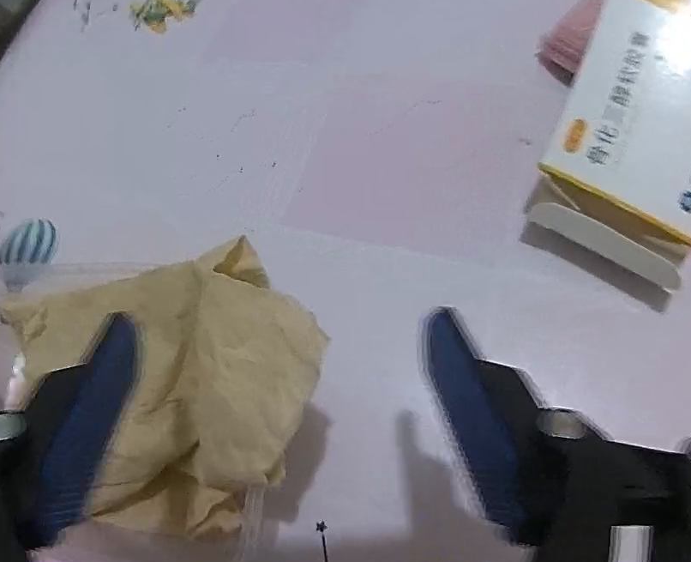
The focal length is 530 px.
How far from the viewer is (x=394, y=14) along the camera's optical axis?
8.75 inches

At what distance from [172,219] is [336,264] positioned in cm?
6.8

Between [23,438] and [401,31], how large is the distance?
21.5 centimetres

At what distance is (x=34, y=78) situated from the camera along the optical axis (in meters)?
0.264

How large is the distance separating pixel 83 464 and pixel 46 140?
218 mm

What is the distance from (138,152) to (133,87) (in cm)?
4.8

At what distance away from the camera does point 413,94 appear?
198 millimetres

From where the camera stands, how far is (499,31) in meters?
0.205

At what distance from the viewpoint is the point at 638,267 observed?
5.94 inches

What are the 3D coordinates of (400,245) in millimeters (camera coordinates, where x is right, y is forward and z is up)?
(18, 172, 11)

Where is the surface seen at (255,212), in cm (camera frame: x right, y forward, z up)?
(-3.3, 18.7, 2.5)

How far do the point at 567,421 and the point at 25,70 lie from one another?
345mm

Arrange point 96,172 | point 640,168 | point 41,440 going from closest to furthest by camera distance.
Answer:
point 41,440 → point 640,168 → point 96,172

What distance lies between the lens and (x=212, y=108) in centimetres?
21.7

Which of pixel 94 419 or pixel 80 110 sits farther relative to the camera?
pixel 80 110

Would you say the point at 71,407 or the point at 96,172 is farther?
the point at 96,172

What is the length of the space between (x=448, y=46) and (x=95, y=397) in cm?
19.3

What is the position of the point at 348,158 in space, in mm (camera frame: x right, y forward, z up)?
(1, 190, 45)

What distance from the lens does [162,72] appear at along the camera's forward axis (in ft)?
0.775

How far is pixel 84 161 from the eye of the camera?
0.715 ft

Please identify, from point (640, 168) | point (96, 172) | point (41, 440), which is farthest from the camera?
point (96, 172)

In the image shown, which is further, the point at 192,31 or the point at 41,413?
the point at 192,31

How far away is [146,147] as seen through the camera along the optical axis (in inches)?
8.41
